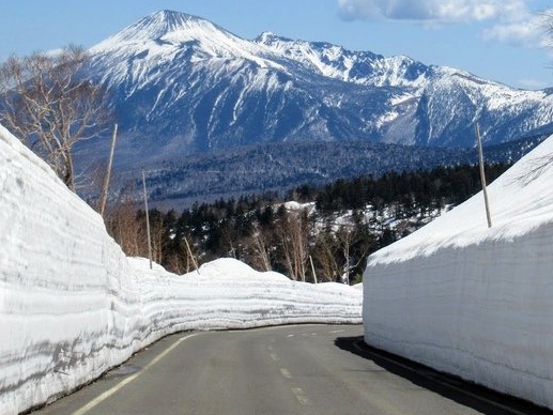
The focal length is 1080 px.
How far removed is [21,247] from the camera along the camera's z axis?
12.9 meters

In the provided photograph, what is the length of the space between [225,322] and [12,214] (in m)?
34.2

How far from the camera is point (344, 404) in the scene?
45.1 feet

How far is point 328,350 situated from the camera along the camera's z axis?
27.6m

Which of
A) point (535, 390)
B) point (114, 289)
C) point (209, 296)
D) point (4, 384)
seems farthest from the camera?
point (209, 296)

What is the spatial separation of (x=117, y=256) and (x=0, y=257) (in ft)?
42.2

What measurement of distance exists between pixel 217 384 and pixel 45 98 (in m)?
40.6

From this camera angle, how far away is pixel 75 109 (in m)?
56.1

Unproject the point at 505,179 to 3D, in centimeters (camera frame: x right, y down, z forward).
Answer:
(1231, -152, 5783)

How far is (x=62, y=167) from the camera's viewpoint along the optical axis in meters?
55.2

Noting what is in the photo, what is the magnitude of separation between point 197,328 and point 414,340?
19563mm

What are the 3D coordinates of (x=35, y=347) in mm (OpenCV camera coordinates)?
(-2878, 1664, 13198)

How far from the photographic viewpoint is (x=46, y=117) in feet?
180

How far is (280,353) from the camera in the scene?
1002 inches

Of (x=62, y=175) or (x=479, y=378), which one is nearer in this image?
(x=479, y=378)

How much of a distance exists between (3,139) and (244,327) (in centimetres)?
3630

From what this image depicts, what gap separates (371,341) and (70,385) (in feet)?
58.1

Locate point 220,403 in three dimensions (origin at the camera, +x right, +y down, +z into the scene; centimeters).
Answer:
(-69, 245, 1375)

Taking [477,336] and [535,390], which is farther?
[477,336]

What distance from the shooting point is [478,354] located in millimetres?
17271

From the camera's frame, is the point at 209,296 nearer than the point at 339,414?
No

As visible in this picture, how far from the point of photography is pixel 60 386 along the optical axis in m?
14.7

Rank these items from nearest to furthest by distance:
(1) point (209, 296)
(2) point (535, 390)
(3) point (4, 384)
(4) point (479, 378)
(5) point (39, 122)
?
(3) point (4, 384)
(2) point (535, 390)
(4) point (479, 378)
(1) point (209, 296)
(5) point (39, 122)
